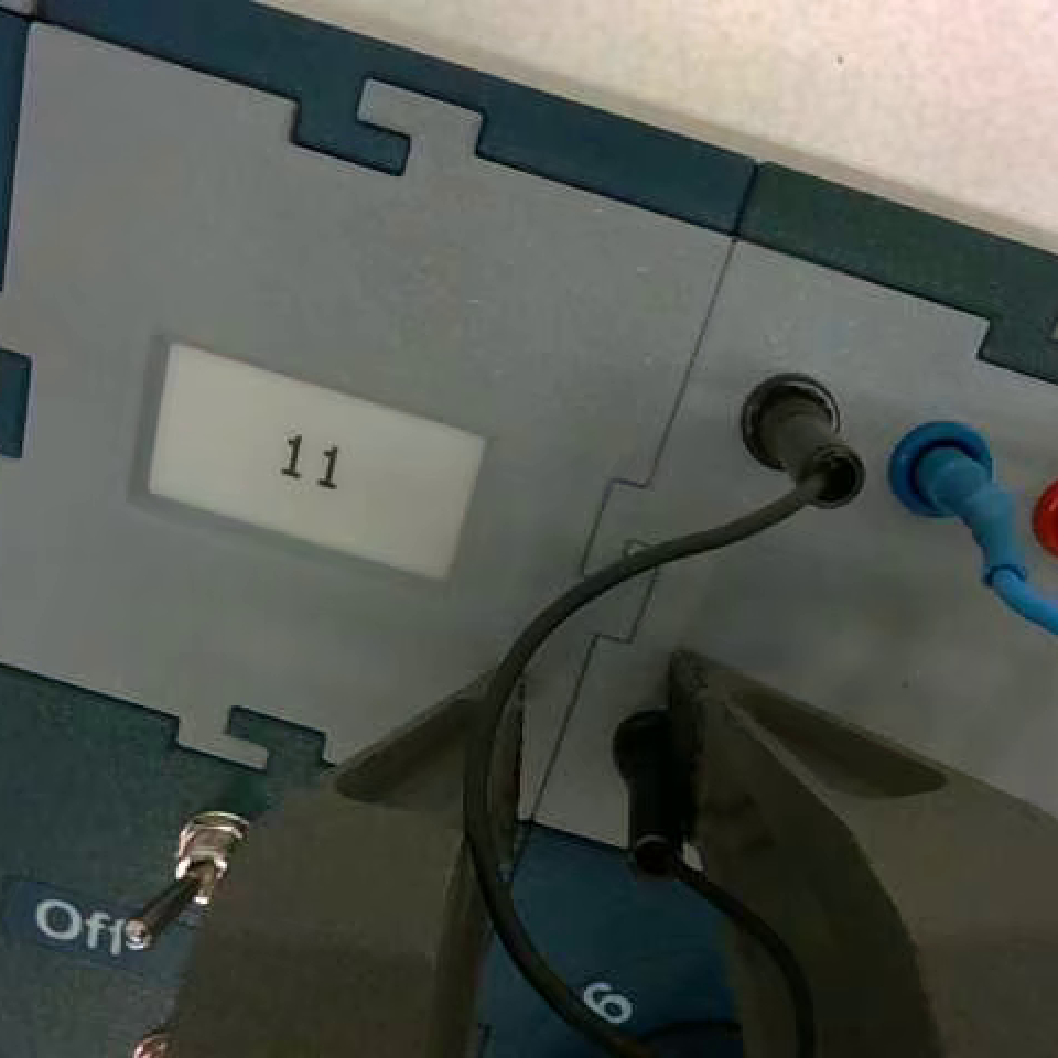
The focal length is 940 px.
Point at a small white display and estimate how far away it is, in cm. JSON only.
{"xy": [285, 457], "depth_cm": 14.4}
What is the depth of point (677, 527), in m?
0.14
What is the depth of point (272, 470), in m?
0.14
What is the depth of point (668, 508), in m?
0.14
